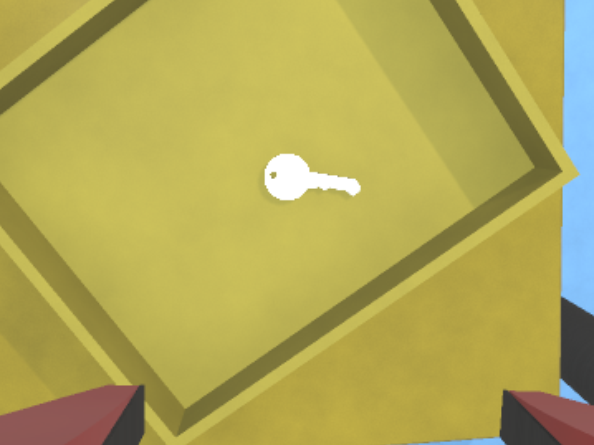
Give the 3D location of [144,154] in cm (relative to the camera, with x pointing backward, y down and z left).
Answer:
(-31.9, -3.5, 7.9)

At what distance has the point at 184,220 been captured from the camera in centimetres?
32.5

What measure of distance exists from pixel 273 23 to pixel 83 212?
0.137m

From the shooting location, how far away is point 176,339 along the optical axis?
0.334 metres

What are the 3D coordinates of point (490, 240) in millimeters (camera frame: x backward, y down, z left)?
(-334, 10, -104)

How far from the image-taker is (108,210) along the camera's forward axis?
323 millimetres

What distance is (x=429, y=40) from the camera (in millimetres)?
314

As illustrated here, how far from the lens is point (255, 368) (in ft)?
1.068

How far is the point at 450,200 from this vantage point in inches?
12.86

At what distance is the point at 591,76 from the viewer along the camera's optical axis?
3.057ft

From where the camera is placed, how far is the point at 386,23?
0.312m
